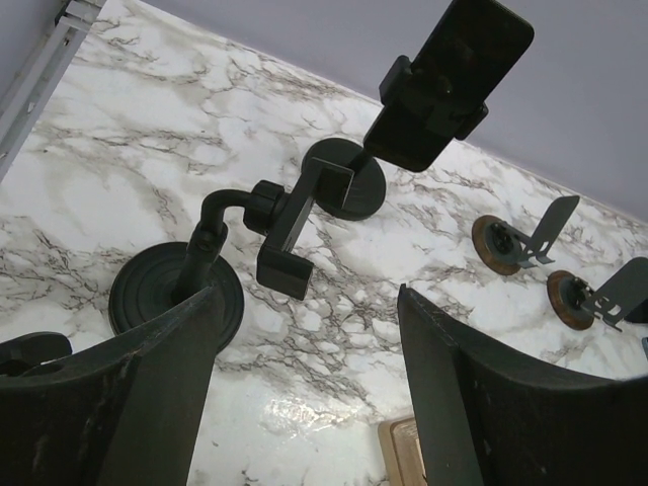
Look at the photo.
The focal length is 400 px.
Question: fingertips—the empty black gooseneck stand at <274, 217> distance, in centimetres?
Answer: 5.3 cm

